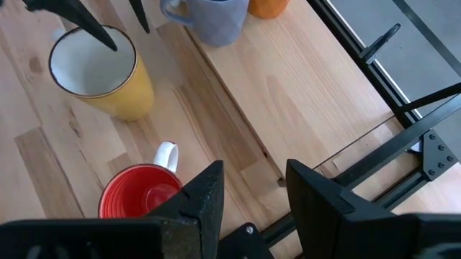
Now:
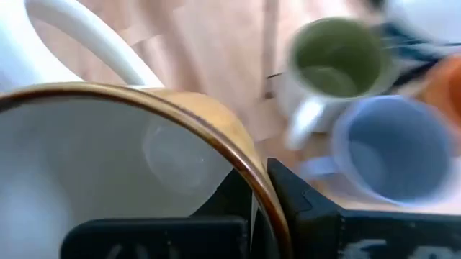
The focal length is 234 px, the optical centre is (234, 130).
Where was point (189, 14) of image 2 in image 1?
out of view
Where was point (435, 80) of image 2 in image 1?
out of view
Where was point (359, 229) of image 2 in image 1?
on the gripper
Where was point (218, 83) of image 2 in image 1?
out of view
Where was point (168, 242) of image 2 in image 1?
on the gripper
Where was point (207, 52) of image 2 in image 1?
out of view
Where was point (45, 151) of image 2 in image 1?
out of view
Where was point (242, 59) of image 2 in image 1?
out of view
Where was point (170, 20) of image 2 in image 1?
out of view
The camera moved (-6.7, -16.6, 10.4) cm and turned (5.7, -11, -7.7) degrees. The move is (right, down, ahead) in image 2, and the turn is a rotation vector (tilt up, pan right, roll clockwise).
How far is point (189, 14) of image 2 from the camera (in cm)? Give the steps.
In image 1: out of view, so can't triangulate
Estimated depth ≈ 42.7 cm
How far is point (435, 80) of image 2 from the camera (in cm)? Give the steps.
In image 1: out of view, so can't triangulate
Estimated depth ≈ 19.6 cm
